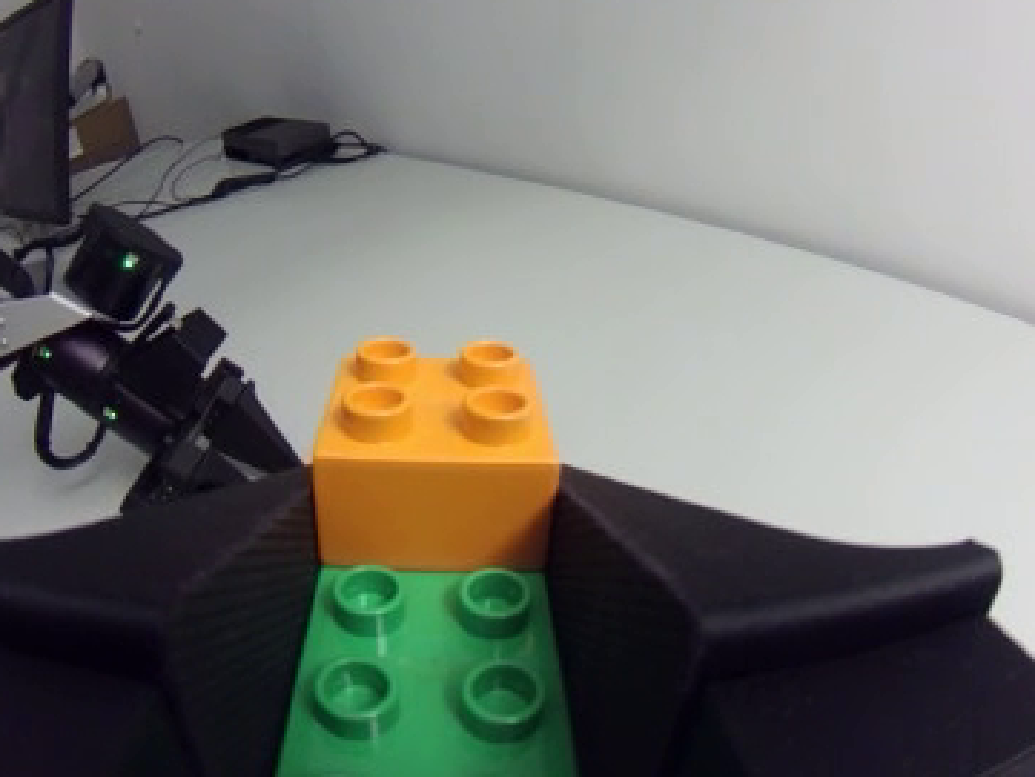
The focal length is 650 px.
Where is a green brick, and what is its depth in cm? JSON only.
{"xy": [425, 735], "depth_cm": 7.0}
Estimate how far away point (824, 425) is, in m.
0.416
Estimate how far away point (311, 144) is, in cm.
111.4
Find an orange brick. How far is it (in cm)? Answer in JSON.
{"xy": [440, 468], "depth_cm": 8.6}
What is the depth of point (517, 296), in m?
0.634
